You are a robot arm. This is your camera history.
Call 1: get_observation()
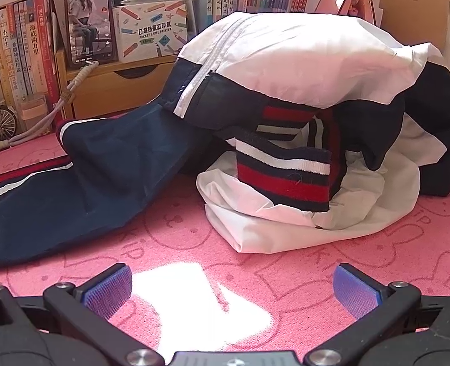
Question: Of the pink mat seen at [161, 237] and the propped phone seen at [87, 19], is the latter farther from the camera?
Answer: yes

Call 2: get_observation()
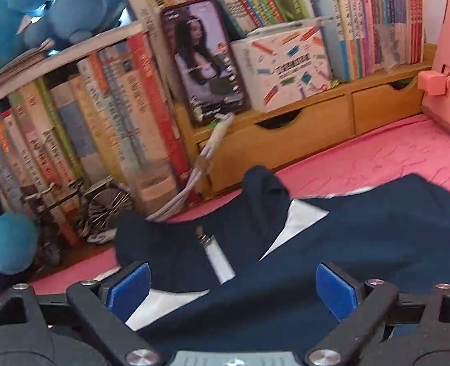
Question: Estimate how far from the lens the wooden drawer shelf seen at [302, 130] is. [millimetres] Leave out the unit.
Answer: 419

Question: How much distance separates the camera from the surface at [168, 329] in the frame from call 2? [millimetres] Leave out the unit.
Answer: 206

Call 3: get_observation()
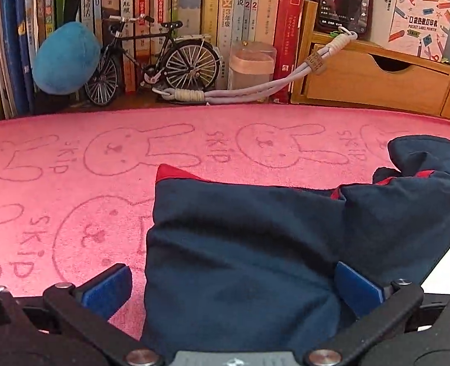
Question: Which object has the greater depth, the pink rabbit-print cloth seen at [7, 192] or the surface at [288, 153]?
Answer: surface at [288, 153]

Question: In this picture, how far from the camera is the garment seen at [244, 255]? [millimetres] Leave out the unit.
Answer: 132

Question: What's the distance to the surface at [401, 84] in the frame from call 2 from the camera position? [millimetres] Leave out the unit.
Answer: 452

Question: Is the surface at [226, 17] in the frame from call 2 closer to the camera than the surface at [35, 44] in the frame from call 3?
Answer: no

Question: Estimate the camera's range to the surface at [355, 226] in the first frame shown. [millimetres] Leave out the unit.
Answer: 264

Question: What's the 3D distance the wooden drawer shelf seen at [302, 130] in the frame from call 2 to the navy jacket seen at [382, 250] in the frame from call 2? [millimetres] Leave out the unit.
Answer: 240

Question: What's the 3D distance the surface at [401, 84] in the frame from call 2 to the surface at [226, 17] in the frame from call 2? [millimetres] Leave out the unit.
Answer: 315

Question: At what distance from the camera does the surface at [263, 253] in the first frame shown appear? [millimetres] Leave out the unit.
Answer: 235

